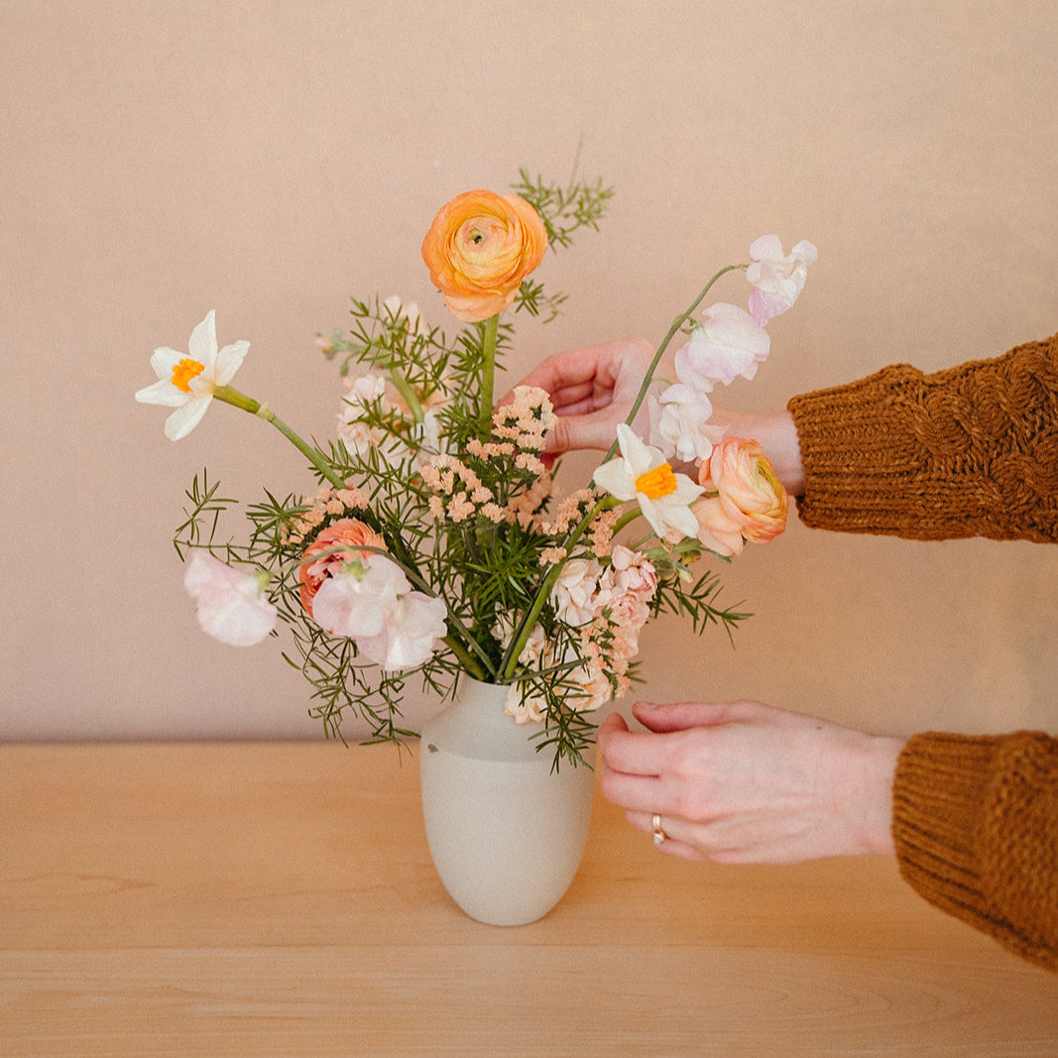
Taking depth into account, the floral arrangement at (485, 488) and the white vase at (500, 808) are 187 mm apart.
The estimated distance from the spot at pixel (707, 56) to the spot at pixel (12, 443) is 562 mm.
For the spot at pixel (234, 103) versus the white vase at (500, 808), the deeper object is the spot at pixel (234, 103).
The floral arrangement at (485, 488) sits 695 mm from the camera.
